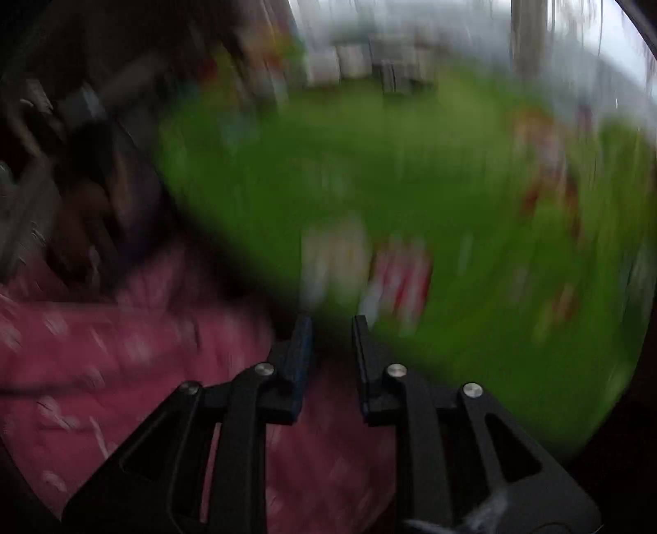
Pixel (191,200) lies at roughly 30 cm from the camera.
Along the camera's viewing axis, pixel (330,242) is 23 cm out.
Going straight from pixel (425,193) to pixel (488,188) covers 8 cm.
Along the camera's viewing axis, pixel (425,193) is 23 cm out.
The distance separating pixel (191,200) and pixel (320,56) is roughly 54 cm.
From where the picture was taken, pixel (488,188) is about 22 cm away.
